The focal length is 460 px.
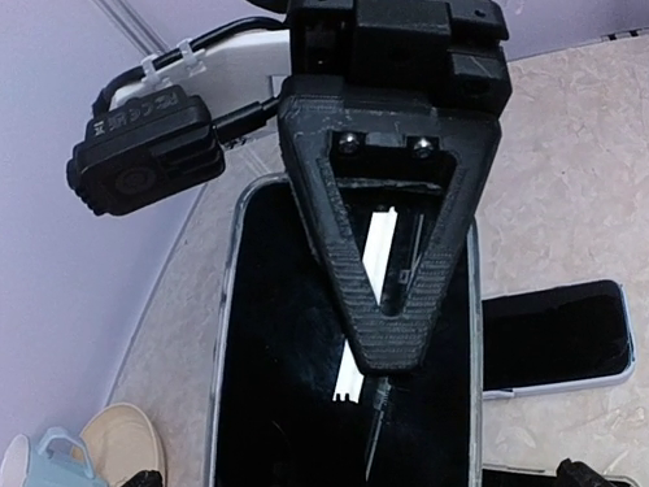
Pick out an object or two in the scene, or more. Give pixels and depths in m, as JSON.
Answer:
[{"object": "pale blue mug", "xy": [43, 472], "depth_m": 0.350}]

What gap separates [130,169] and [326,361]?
89 mm

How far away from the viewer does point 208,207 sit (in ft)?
2.22

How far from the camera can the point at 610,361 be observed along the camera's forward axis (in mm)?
239

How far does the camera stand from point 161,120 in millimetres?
139

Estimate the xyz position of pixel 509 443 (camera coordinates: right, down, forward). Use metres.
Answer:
(0.117, 0.127, 0.256)

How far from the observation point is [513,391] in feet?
0.88

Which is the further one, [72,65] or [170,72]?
[72,65]

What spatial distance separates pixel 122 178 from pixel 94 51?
61.6 centimetres

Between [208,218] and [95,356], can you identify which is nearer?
[95,356]

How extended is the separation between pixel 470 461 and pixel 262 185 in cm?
10.0

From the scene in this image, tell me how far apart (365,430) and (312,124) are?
0.09 m

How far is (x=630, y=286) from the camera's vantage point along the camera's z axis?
0.882ft

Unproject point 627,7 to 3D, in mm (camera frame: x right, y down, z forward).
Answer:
(387, -318, 453)

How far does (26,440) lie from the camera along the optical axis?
0.36 metres

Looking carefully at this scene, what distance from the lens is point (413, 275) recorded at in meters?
0.12

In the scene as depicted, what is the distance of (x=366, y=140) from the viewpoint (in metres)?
0.12

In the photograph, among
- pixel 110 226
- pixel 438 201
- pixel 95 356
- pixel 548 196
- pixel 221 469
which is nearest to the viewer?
pixel 221 469
